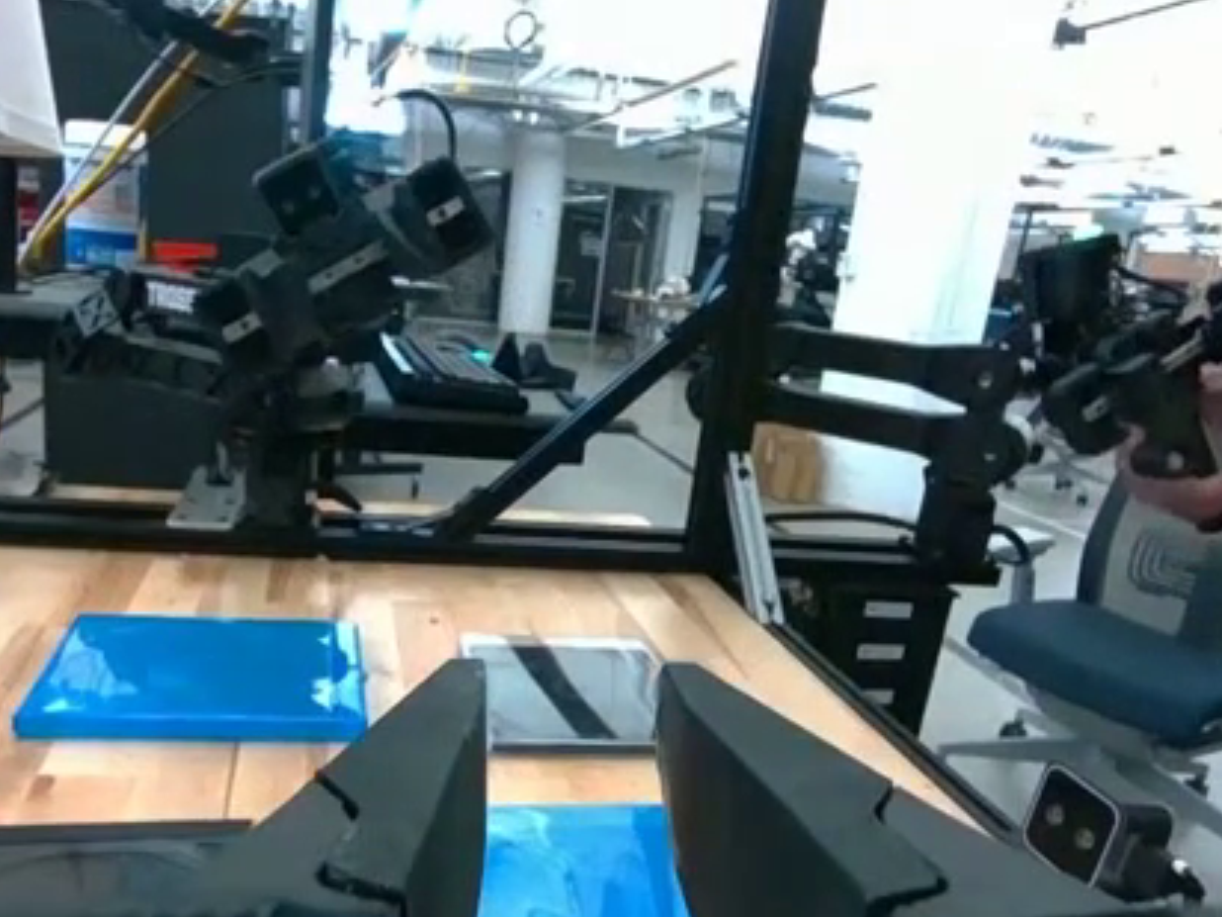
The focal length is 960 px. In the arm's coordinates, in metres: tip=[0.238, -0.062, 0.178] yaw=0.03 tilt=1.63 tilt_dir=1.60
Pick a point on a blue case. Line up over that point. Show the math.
Blue case: at (149, 678)
Where the gripper would land: below the image
Gap right in the image ~ -0.163 m
Gap up in the image ~ 0.339 m
Image right, in the arm's axes = (cos(yaw), sin(yaw)) = (cos(0.03), sin(0.03)) = (1.000, 0.030)
Image up, in the arm's axes = (-sin(yaw), cos(yaw)) = (-0.030, 1.000)
Move = gap right * image right + gap up * image up = -0.163 * (1.000, 0.030) + 0.339 * (-0.030, 1.000) = (-0.173, 0.334) m
New position = tip + move = (0.238, -0.062) + (-0.173, 0.334) = (0.065, 0.272) m
Length of the move = sqrt((-0.173)**2 + 0.334**2) = 0.376 m
Lined up before moving (within 0.02 m)? 0.376 >= 0.02, so no
